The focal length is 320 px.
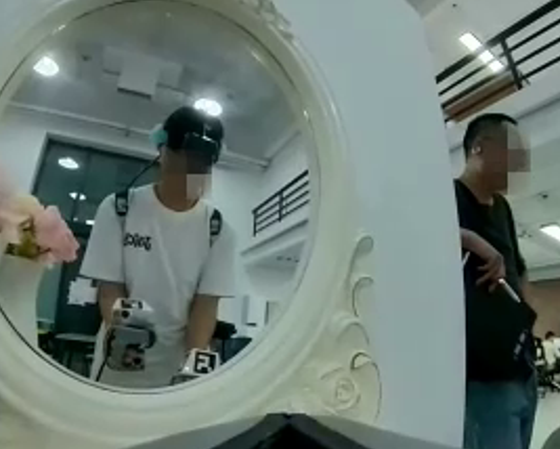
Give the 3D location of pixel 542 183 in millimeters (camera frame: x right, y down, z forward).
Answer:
(2606, -470, 2631)

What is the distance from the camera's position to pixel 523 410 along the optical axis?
700mm

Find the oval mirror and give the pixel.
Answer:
(145, 223)

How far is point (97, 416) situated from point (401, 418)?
44.7cm

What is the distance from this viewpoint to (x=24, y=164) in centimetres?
33.6

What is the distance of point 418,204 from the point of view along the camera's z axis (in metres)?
0.601

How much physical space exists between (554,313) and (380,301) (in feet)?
19.861

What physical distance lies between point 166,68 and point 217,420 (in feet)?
1.588

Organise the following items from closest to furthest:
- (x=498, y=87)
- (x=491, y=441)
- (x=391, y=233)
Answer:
(x=391, y=233) < (x=491, y=441) < (x=498, y=87)

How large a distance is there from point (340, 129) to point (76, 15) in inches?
16.74

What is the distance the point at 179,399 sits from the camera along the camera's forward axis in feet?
0.968

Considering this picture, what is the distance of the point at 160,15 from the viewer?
17.12 inches

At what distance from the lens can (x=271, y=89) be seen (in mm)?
501

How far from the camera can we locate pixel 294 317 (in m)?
0.391

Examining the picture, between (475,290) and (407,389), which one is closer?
(407,389)

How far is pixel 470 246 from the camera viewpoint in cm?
74.9

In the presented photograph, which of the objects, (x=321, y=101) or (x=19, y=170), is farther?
(x=321, y=101)

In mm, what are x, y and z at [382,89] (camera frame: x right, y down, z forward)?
(215, -290, 634)
